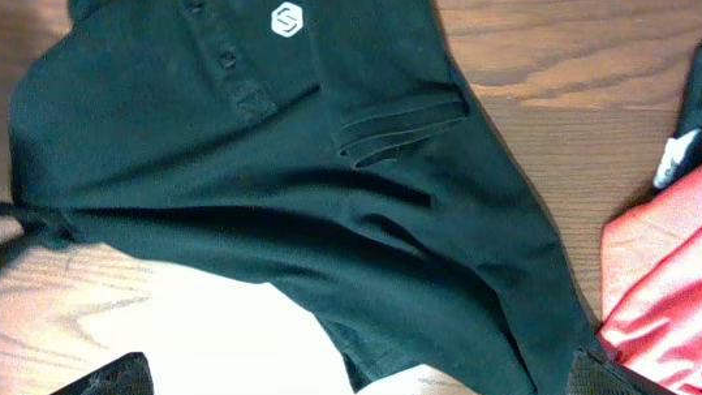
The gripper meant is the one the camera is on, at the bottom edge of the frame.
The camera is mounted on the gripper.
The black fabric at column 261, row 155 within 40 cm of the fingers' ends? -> Yes.
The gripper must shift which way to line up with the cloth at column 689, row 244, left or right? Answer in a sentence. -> The cloth at column 689, row 244 is positioned to the gripper's right.
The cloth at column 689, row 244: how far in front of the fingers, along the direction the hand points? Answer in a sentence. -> The along-axis distance from the fingertips to the cloth at column 689, row 244 works out to 8.5 in.
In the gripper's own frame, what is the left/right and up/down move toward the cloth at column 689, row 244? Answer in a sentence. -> The in-plane displacement from the gripper axis to the cloth at column 689, row 244 amounts to 9.9 in right and 2.8 in down.
